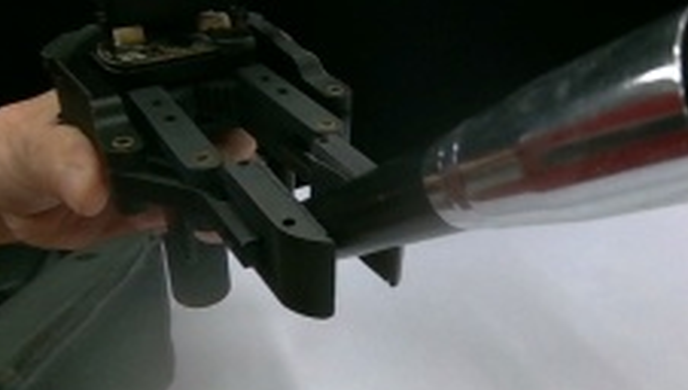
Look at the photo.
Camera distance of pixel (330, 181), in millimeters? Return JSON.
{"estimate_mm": 183}
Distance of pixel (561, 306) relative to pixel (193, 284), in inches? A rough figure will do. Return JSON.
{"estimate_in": 7}
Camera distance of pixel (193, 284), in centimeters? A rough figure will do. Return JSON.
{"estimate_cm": 26}
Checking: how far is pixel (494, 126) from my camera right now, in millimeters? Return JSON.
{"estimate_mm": 96}
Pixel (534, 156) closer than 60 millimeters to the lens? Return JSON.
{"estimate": false}
